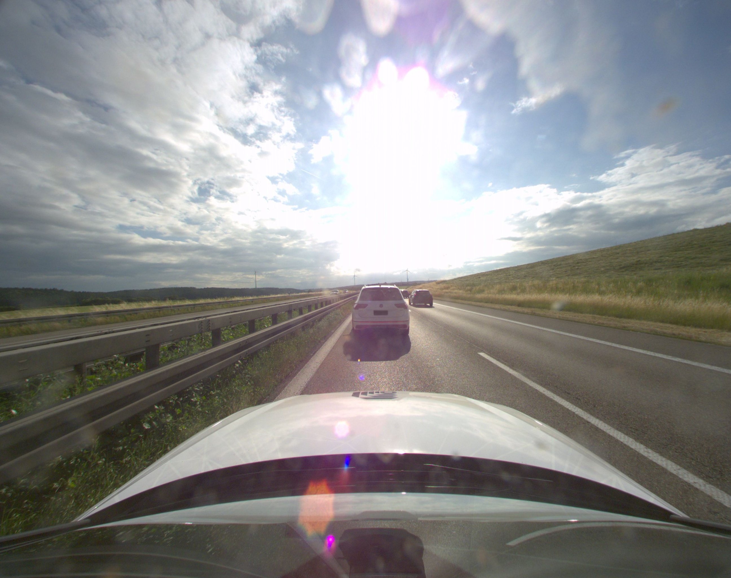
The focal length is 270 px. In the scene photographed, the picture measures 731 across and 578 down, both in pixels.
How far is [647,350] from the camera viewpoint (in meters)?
6.55

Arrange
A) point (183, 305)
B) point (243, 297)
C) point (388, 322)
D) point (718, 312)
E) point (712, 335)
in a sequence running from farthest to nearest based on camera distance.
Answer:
point (243, 297), point (183, 305), point (718, 312), point (712, 335), point (388, 322)

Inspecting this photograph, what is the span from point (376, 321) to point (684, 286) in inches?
1084

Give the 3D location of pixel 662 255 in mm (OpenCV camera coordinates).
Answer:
(47843, -5112, 44823)

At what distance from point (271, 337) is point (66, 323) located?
16331 millimetres

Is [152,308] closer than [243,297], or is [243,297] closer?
[152,308]

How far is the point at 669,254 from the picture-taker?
45943mm

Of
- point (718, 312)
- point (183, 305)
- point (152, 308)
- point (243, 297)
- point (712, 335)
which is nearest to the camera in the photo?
point (712, 335)

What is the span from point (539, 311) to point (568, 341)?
1183 cm

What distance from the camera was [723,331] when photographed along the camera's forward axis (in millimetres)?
9450

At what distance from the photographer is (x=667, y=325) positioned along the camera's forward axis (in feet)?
35.6

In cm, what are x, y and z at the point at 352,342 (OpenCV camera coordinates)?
(-51, 154, 776)

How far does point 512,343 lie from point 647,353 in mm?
2703

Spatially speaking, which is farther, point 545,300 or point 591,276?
point 591,276

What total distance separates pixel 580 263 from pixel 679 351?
74.8 meters

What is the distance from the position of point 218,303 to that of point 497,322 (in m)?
27.0

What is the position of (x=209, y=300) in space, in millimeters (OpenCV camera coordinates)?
(-16084, 1323, 27305)

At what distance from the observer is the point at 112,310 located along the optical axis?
17.6 m

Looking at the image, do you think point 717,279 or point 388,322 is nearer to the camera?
point 388,322

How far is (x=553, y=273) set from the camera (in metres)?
57.6

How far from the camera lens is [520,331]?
9.43 meters

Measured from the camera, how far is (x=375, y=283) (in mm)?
9650

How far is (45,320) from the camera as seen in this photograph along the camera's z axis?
43.9 feet
